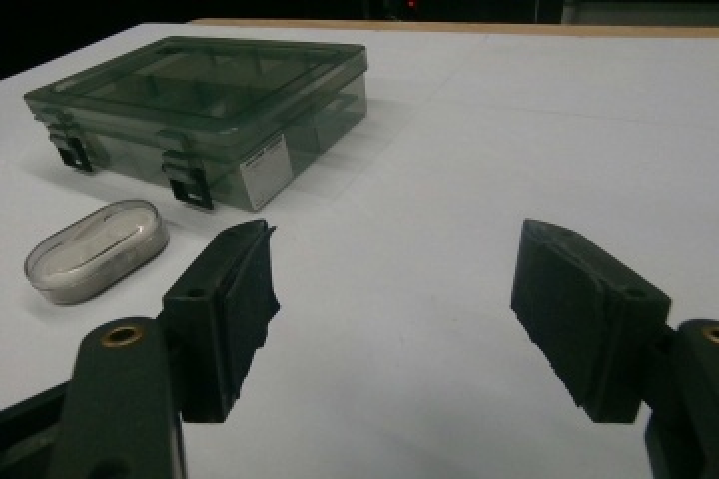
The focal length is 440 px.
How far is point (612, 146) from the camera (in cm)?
24.5
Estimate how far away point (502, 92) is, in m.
0.312
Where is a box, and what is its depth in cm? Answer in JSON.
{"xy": [202, 138], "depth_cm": 21.2}
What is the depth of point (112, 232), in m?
0.209
